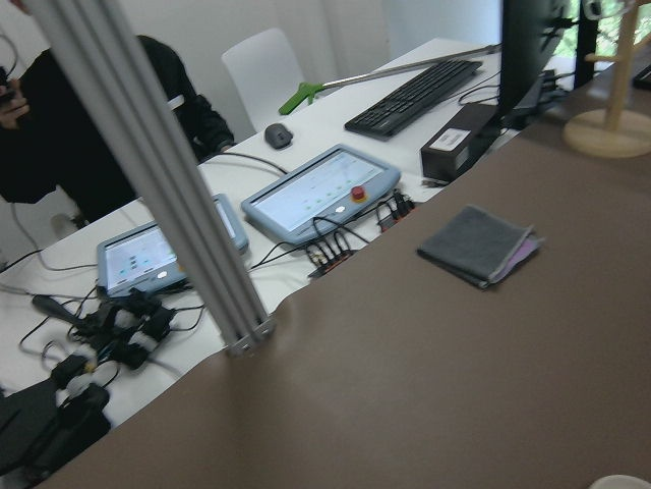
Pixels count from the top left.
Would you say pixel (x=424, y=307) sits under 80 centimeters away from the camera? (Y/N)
Y
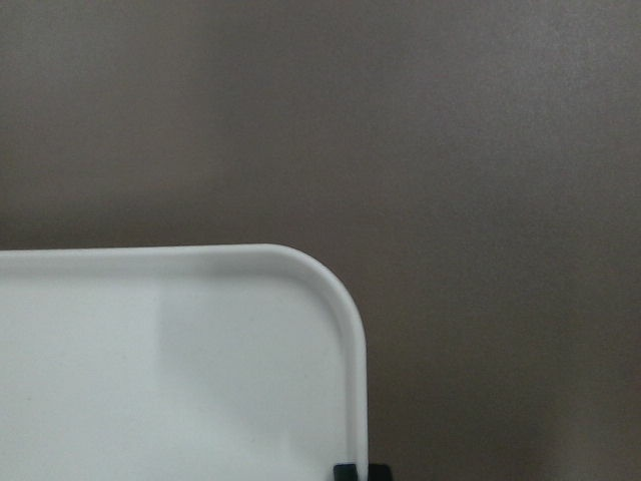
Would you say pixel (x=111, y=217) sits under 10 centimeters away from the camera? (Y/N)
N
